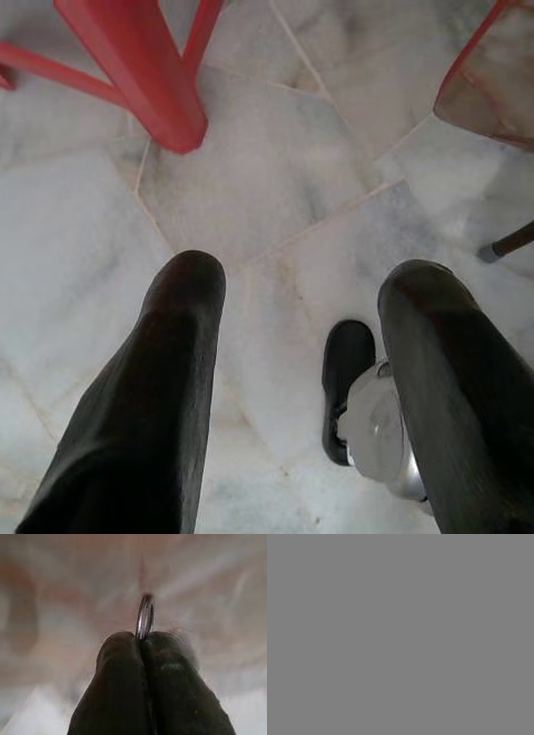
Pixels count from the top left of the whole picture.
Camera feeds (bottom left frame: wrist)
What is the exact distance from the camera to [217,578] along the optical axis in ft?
0.558

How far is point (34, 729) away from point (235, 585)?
0.575 meters

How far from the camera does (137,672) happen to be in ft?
0.224

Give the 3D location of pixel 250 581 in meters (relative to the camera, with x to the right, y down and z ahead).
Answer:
(0.073, -0.033, 0.185)

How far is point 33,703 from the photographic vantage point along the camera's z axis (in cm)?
64.2

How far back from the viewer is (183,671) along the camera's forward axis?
0.232 ft

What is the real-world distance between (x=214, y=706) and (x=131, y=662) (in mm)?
21

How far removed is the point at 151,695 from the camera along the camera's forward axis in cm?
6.6

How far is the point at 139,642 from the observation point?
0.281 feet

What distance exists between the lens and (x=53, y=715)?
646 mm

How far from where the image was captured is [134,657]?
74 mm

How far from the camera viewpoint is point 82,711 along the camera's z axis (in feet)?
0.207

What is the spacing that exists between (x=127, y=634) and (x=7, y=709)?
24.58 inches

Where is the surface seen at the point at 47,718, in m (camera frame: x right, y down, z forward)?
(-0.190, 0.185, 0.642)

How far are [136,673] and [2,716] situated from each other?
642mm

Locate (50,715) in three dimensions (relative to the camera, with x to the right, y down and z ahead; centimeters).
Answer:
(-18.6, 17.9, 64.4)
